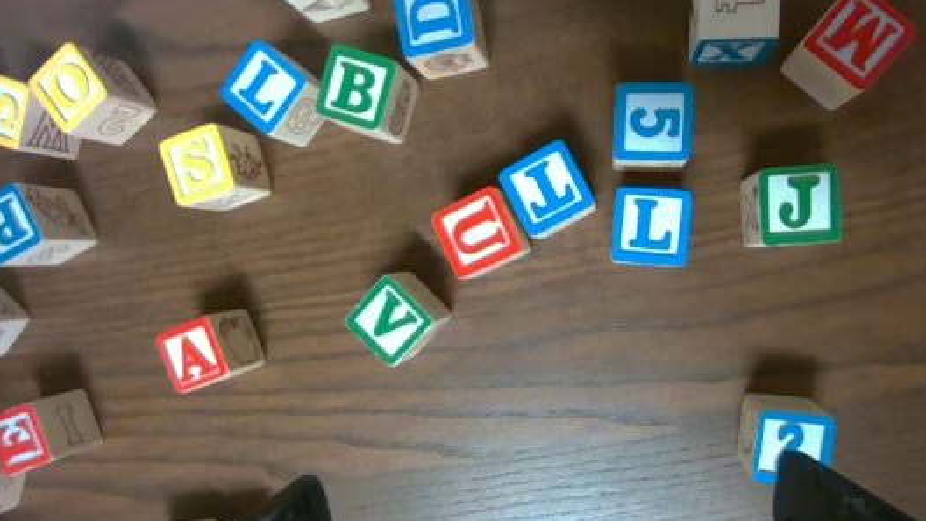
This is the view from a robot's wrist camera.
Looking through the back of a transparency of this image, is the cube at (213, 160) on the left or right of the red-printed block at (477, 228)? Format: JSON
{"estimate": "right"}
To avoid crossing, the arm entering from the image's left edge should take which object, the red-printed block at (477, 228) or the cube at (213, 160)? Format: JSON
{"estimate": "the cube"}
